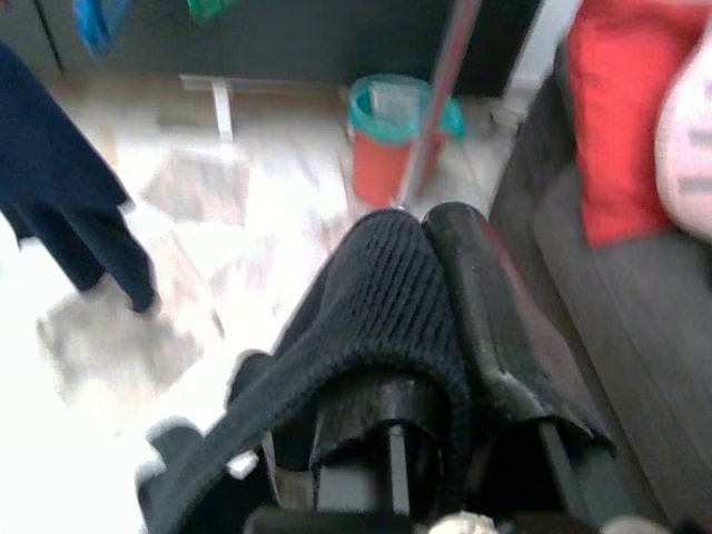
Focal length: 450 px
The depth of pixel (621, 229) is 25 in.
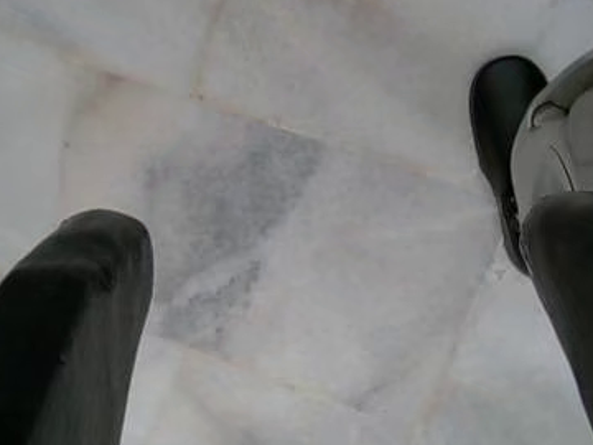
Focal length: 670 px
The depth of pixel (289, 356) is 27 in.
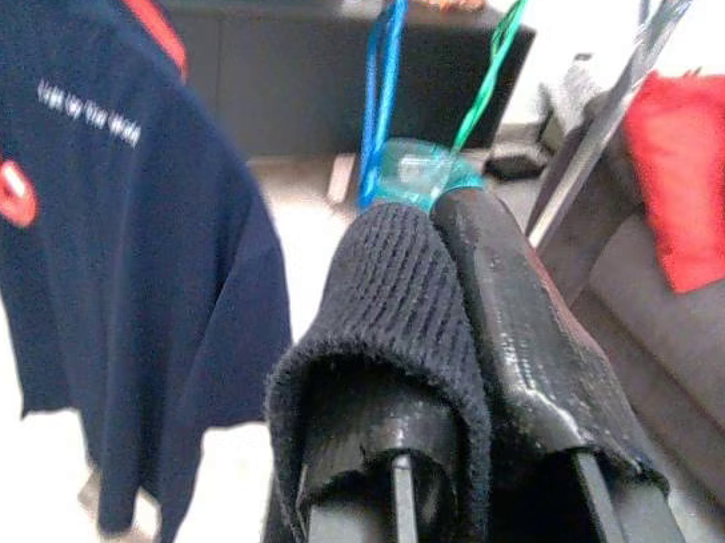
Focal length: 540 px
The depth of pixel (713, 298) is 35 in.
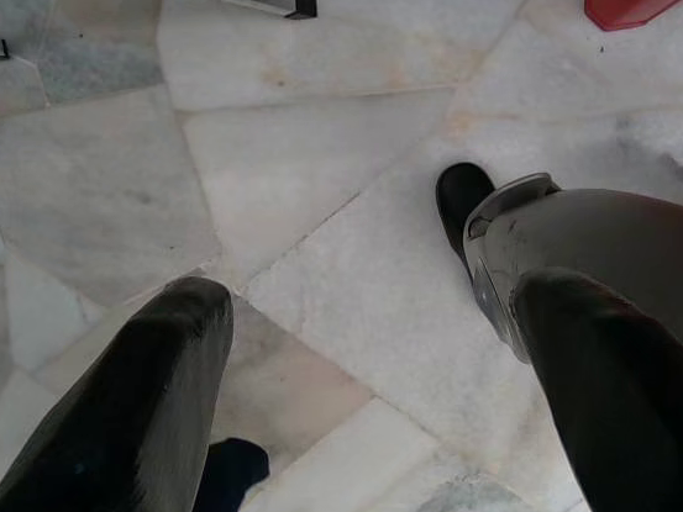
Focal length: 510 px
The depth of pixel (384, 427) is 26 in.
